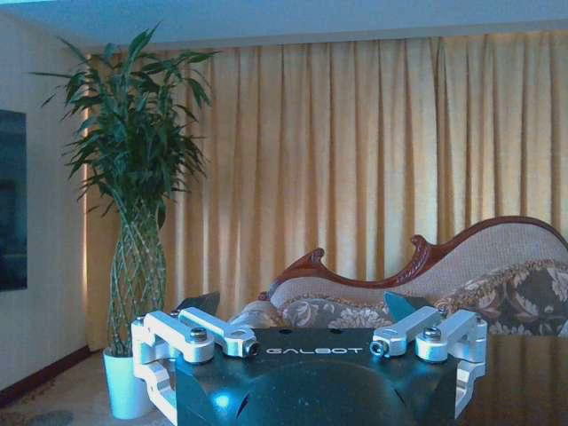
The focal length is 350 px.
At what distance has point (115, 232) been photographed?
261.2 centimetres

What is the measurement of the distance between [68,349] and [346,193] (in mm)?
2290

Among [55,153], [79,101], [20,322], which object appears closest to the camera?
[79,101]

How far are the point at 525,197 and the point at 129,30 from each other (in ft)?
9.497

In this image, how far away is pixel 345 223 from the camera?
2501mm

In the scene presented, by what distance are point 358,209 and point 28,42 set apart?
7.834ft

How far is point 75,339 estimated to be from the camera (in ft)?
8.427

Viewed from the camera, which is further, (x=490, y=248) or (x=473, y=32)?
(x=473, y=32)

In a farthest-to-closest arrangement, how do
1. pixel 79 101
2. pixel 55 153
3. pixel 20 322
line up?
pixel 55 153 → pixel 20 322 → pixel 79 101

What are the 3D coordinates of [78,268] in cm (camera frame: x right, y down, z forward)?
(-155.8, 38.4, 260.6)

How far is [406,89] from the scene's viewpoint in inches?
97.36

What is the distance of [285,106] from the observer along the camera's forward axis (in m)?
2.563

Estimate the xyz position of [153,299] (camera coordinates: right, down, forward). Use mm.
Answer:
(-748, 466, 1975)

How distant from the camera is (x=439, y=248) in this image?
6.384 ft

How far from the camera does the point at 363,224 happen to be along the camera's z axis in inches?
98.19

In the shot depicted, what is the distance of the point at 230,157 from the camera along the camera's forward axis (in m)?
2.604

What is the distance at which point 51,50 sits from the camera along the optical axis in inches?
92.43

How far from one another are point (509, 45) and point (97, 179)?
2.821 meters

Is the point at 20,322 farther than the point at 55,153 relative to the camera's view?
No

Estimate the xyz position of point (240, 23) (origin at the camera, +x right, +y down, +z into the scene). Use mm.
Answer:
(-283, -1218, 2182)

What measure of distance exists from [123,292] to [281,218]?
1155mm

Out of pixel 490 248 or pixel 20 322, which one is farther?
pixel 20 322

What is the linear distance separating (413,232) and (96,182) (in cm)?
203.1
